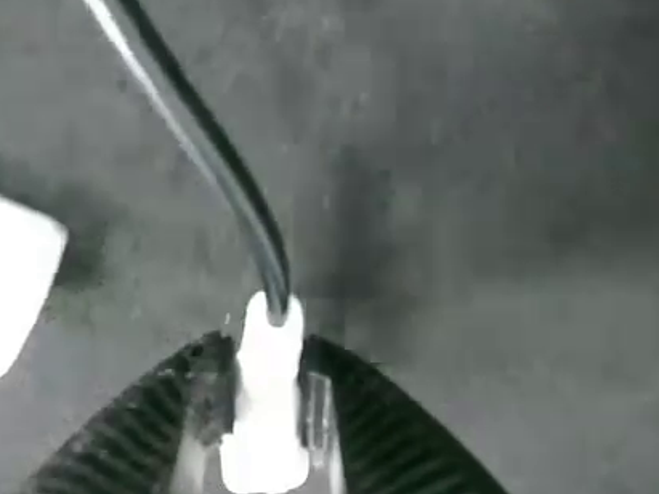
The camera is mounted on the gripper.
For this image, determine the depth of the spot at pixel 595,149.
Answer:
roughly 107 millimetres
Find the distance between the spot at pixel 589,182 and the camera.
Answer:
roughly 112 millimetres
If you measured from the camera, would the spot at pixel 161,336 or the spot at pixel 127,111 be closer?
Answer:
the spot at pixel 127,111
